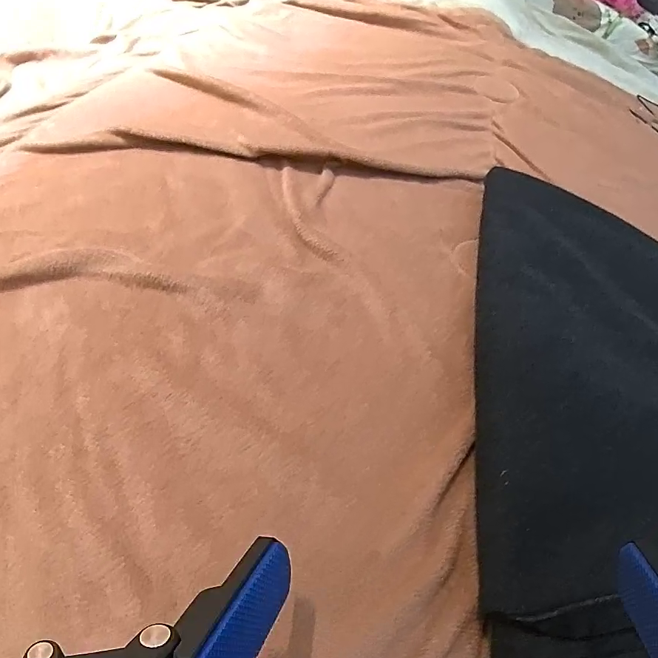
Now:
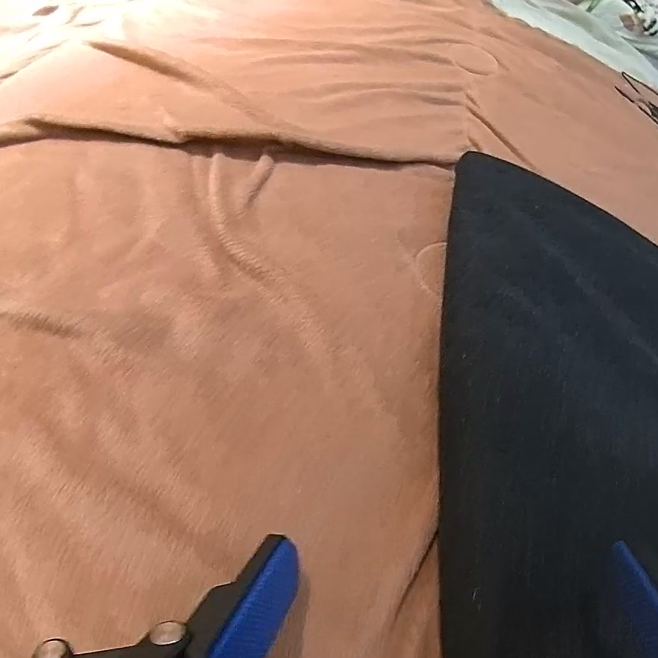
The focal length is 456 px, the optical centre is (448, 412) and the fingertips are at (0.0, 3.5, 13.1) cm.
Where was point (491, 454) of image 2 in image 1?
[515, 383]
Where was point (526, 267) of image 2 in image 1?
[542, 255]
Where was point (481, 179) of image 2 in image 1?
[505, 188]
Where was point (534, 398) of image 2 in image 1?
[550, 347]
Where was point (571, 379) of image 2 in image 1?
[581, 337]
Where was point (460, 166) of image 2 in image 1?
[488, 180]
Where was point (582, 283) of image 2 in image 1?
[592, 269]
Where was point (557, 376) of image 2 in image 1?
[571, 337]
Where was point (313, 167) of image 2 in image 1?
[367, 180]
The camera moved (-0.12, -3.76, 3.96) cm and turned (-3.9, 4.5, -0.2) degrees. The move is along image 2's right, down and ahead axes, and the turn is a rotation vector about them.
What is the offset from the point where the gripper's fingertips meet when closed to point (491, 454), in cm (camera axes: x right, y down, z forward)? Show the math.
In image 1: (515, 383)
Lens distortion: small
With the camera's turn undone = (515, 383) rotated by (3.9, -4.5, 0.2) degrees = (479, 352)
Disparity in y = 352 - 454 = -102 px
Pixels from centre = 352 - 412 = -60 px
Depth = (focal length · move down - pixels from centre · move ahead) / disparity = (456 · (-3.76) - (-60) · 3.96) / (-102) = (-1714.56 - (-237.6)) / (-102) = -1476.96 / (-102) = 14.5 cm
Right of the camera = (x - centre x) · depth / focal length = (491 - 448) · 14.5 / 456 = 1.4 cm
Down from the camera = (y - centre y) · depth / focal length = (454 - 412) · 14.5 / 456 = 1.3 cm
Offset = (right, down, depth) - fingertips = (1.4, 1.3, 14.5) - (0.0, 3.5, 13.1) = (1.4, -2.2, 1.4) cm
Would closing now pinch that exact spot? no
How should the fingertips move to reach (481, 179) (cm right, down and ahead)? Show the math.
In image 1: (505, 188)
Lens distortion: large, but it has little effect on this depth
With the camera's turn undone = (505, 188) rotated by (3.9, -4.5, 0.2) degrees = (471, 150)
Disparity in y = 150 - 179 = -29 px
Pixels from centre = 150 - 412 = -262 px
Depth = (focal length · move down - pixels from centre · move ahead) / disparity = (456 · (-3.76) - (-262) · 3.96) / (-29) = (-1714.56 - (-1037.52)) / (-29) = -677.04 / (-29) = 23.3 cm
Right of the camera ≈ 1.9 cm
Down from the camera ≈ -13.1 cm
Offset = (right, down, depth) - fingertips = (1.9, -13.1, 23.3) - (0.0, 3.5, 13.1) = (1.9, -16.6, 10.2) cm
Would closing now pinch that exact spot? no
